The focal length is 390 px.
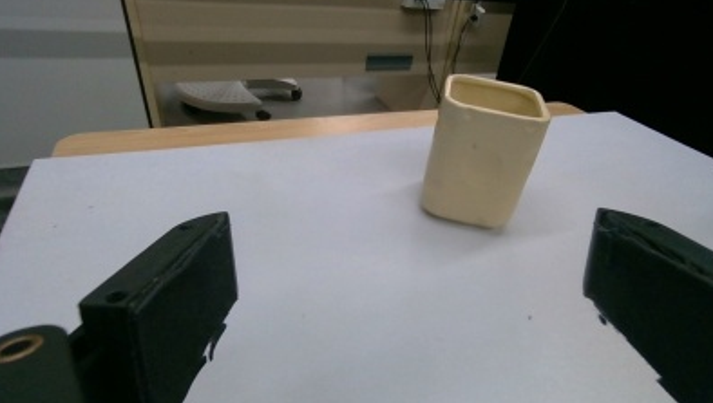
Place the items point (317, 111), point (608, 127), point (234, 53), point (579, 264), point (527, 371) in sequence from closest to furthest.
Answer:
point (527, 371), point (579, 264), point (608, 127), point (234, 53), point (317, 111)

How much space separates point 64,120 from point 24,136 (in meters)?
0.125

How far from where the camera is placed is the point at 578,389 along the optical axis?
0.230m

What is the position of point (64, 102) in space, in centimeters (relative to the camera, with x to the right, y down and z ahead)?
(-89.3, -30.5, 122.1)

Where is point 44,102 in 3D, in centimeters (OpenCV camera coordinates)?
(-93.8, -29.9, 120.3)

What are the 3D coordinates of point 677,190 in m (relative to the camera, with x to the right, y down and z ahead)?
(0.378, -0.013, 0.448)

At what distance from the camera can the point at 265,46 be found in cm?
138.5

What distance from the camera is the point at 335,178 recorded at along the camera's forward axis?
15.62 inches

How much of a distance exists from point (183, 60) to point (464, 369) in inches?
54.16

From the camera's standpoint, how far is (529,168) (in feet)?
1.023

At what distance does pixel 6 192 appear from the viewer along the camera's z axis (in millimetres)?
1202

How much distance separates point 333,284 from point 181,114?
1.809 m

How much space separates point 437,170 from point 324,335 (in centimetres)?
16.0

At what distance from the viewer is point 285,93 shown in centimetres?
213.7

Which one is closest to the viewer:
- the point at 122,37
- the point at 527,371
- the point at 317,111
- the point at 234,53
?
the point at 527,371

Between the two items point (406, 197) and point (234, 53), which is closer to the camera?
point (406, 197)

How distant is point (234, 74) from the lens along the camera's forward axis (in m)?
1.404

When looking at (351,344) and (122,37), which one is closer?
(351,344)

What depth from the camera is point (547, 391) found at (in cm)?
22.8

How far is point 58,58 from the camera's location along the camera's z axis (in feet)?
3.791

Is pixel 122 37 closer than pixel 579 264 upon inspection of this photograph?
No

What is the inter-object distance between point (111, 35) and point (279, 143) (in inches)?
41.25

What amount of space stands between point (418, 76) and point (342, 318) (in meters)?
1.712
